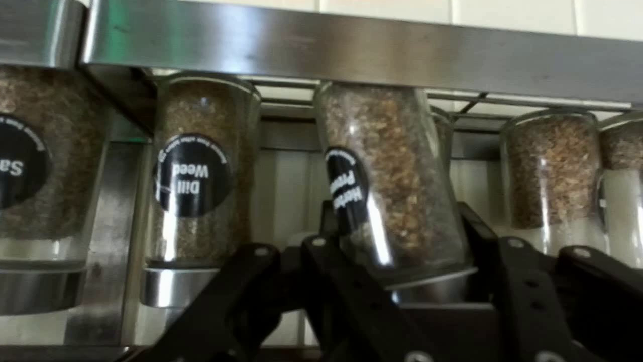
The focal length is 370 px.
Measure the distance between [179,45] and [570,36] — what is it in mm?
139

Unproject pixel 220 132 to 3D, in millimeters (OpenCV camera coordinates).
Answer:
(-41, -19, 144)

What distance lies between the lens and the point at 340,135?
0.134 m

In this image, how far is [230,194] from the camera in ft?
0.476

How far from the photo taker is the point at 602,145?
0.190 metres

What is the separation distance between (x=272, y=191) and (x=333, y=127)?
0.254ft

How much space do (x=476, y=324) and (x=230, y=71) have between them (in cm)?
10.3

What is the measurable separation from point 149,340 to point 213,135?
113 millimetres

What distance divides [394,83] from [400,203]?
41 mm

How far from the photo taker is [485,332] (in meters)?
0.087

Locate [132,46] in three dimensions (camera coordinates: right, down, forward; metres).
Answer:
(-0.061, -0.043, 0.117)

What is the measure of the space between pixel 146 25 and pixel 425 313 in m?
0.120

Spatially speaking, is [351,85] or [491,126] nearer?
[351,85]

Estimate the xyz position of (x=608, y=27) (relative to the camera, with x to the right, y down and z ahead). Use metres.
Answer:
(0.182, -0.100, 0.237)

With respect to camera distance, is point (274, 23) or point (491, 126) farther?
point (491, 126)

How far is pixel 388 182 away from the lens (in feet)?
0.424

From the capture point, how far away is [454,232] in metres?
0.130

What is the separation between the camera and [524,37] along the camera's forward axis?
5.27 inches

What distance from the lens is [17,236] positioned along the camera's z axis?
11.8 centimetres

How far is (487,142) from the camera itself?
220 millimetres

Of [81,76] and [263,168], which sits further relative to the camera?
[263,168]
